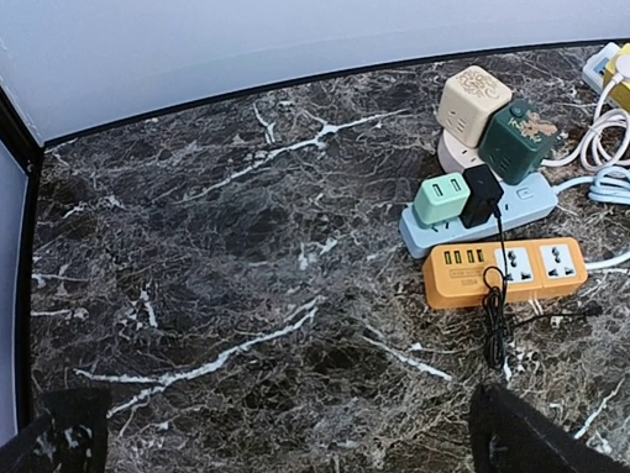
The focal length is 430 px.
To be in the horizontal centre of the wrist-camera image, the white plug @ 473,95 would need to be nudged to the left.
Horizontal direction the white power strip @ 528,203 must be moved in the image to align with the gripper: left.
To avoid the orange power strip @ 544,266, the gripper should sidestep left.
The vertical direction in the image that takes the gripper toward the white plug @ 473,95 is up.
